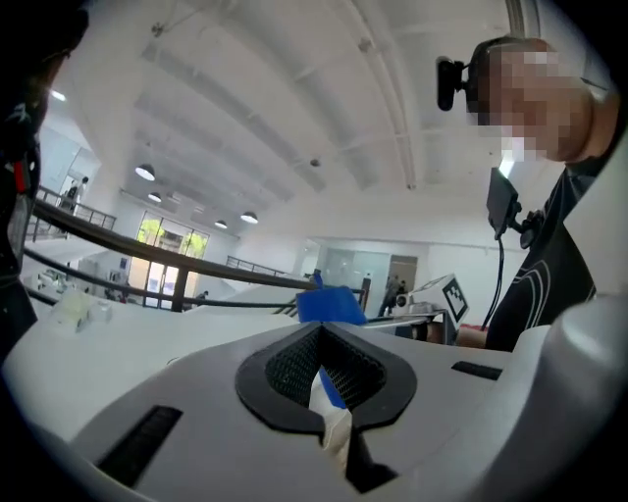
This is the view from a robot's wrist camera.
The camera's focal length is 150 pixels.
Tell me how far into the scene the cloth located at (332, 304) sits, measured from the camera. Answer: The camera is 6.1 in from the cloth located at (332, 304).
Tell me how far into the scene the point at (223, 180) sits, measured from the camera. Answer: The camera is 165.9 in from the point at (223, 180).
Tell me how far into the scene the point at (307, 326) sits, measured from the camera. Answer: The camera is 3.8 in from the point at (307, 326).
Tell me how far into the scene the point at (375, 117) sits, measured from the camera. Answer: The camera is 71.9 in from the point at (375, 117).
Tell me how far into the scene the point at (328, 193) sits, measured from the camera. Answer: The camera is 165.2 in from the point at (328, 193).
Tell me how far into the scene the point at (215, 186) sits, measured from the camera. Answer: The camera is 175.9 in from the point at (215, 186).
